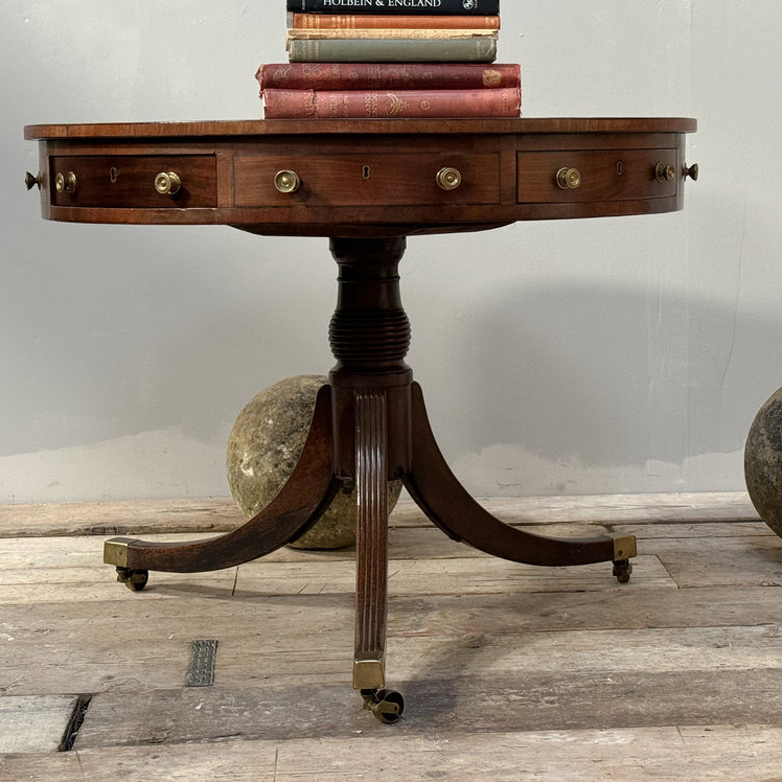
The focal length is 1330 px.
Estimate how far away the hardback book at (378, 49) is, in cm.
178.6
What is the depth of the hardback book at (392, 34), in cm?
179.9
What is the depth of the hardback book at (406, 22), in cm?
180.8
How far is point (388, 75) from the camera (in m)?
1.772
